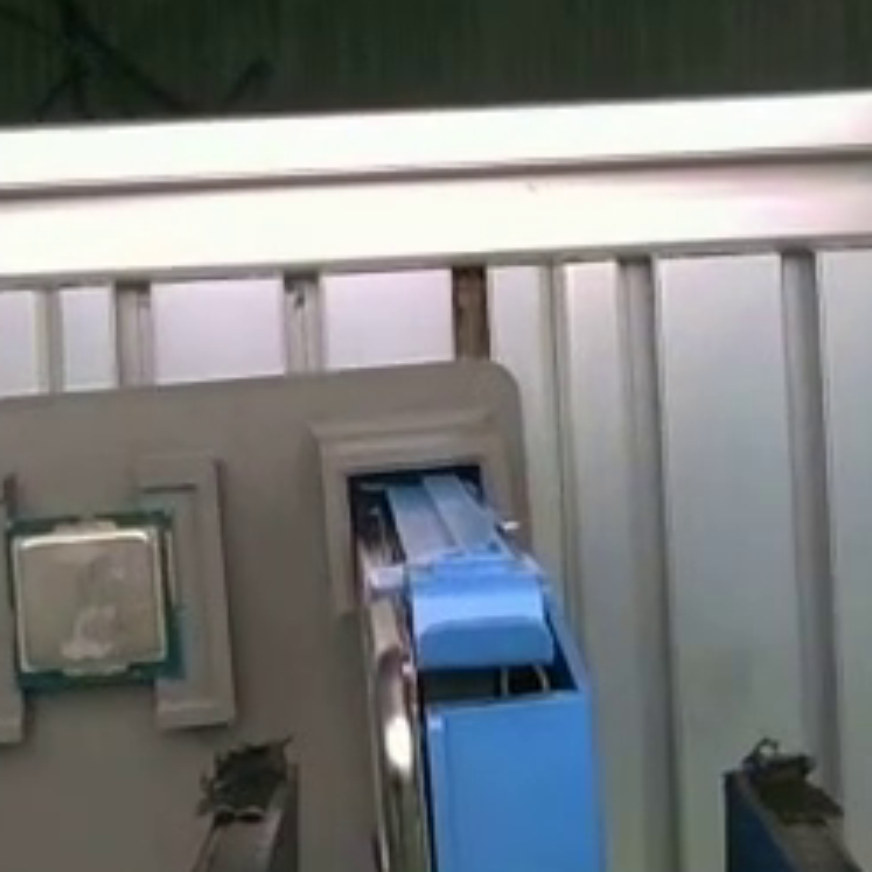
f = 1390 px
Query: In a left-right flipped copy of this picture, which side would the disk be on relative to the chip at (x=92, y=593), right or left?
Result: left
Query: If the arm carries something sideways from the disk to the chip at (x=92, y=593), which direction does it move across the picture, right or left?
Result: left
Query: A rope from the camera is just long enough to reach the disk. Would it reach the chip at (x=92, y=593) too?
Result: no
Query: If the two were slid sideways, each keeping its distance from the camera, until they overlapped in the picture, which of the chip at (x=92, y=593) or the disk would be partly hidden?
Result: the chip
